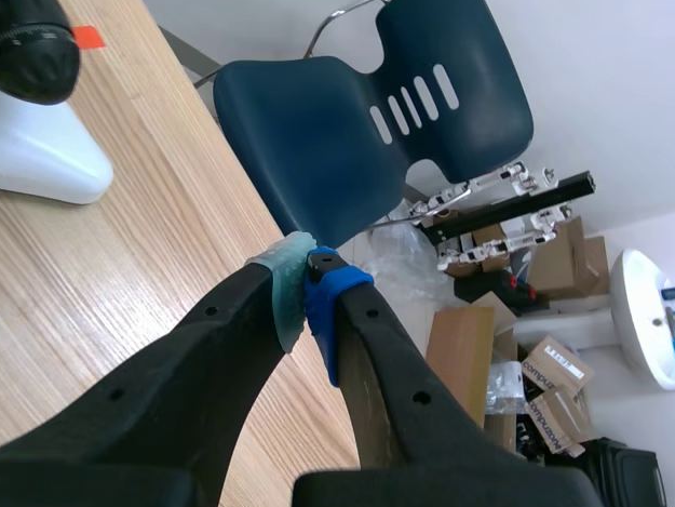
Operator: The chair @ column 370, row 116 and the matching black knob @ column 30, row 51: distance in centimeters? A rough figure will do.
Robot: 99
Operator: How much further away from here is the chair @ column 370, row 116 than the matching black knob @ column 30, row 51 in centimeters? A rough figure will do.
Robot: 92
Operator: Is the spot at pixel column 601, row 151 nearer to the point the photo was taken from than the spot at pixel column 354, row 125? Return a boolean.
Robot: false
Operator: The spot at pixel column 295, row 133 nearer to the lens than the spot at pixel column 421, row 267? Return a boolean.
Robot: true
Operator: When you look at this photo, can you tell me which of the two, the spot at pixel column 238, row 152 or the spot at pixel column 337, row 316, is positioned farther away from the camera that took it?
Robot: spot at pixel column 238, row 152
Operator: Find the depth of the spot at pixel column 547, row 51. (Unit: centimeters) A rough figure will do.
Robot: 114
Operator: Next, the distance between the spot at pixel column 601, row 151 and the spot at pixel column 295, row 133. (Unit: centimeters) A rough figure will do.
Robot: 121
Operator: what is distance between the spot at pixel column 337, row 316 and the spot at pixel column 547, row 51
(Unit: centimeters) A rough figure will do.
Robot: 132
